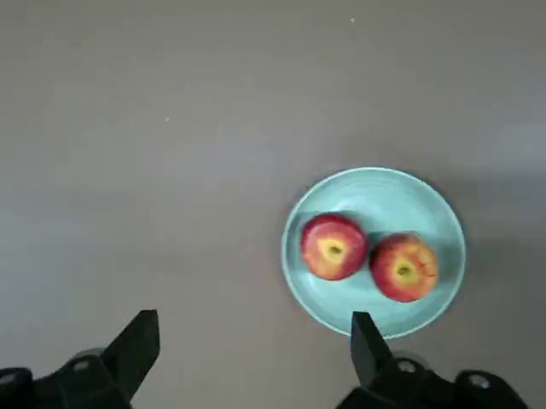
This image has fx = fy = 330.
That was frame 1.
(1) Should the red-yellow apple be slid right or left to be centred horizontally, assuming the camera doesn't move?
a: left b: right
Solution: a
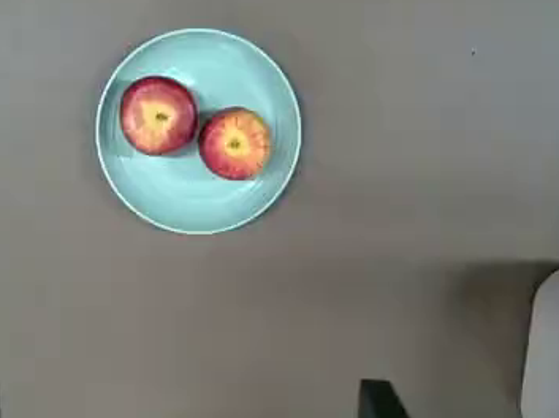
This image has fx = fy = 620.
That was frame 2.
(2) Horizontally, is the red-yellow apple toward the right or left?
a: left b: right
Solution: a
